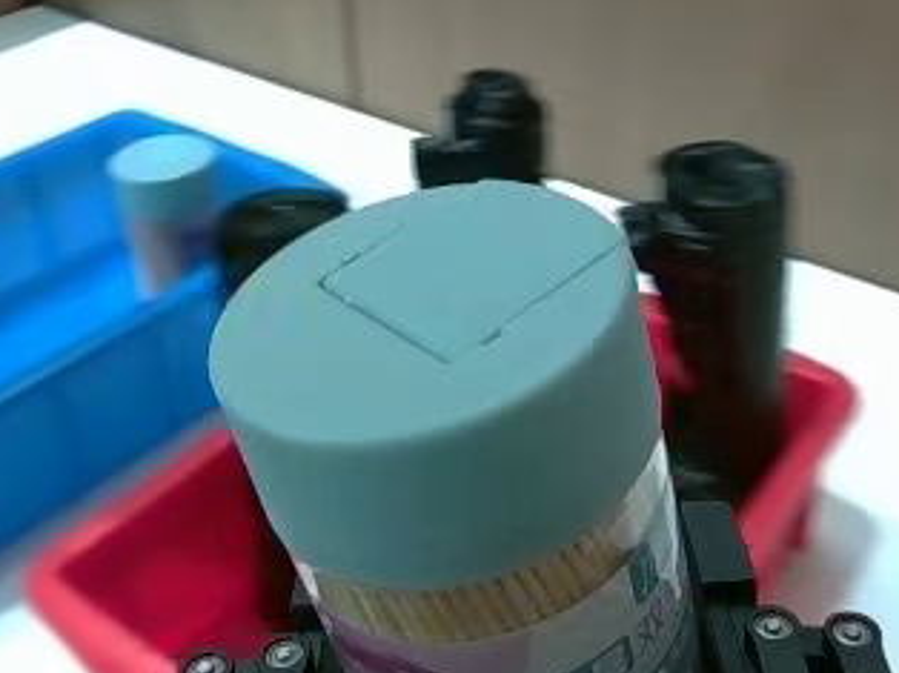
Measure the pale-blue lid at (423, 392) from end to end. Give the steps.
Physical span: about 4.1 cm
Edge pixels: (245, 452), (639, 321)
Apparent span = sqrt((639 - 245)^2 + (452 - 321)^2) = 415 px
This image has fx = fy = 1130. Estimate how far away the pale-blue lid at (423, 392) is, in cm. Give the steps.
Depth = focal length * physical span / apparent span = 1130 * 4.1 / 415 = 11.2 cm
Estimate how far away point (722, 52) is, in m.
0.606
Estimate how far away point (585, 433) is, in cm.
10.8
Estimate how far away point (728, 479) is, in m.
0.396
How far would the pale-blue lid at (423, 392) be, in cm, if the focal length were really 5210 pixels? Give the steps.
Depth = focal length * physical span / apparent span = 5210 * 4.1 / 415 = 51.5 cm
